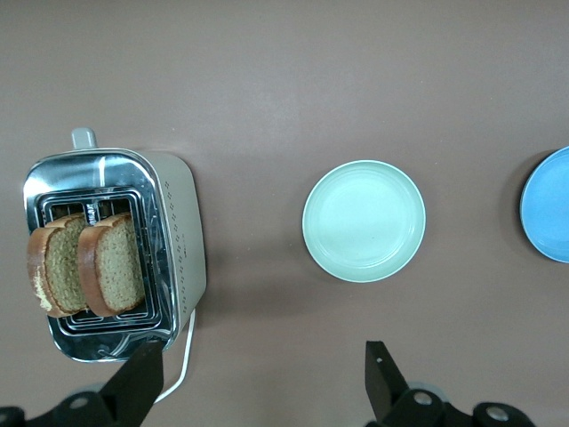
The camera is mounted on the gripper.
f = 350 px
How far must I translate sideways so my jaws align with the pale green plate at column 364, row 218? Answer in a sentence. The lateral move that lines the hand up with the pale green plate at column 364, row 218 is 137 millimetres to the right.
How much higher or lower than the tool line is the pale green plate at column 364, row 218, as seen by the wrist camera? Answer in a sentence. To line the gripper up with the pale green plate at column 364, row 218 in its own frame, it must move 25 millimetres up.
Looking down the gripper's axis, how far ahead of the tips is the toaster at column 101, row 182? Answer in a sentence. Along the gripper's pointing direction, the toaster at column 101, row 182 lies ahead of the fingertips by 218 millimetres.
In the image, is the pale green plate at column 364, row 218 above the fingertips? Yes.
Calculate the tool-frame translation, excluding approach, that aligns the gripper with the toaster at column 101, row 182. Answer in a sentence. Aligning the claw with the toaster at column 101, row 182 in the end effector's frame takes 193 millimetres to the left and 81 millimetres up.
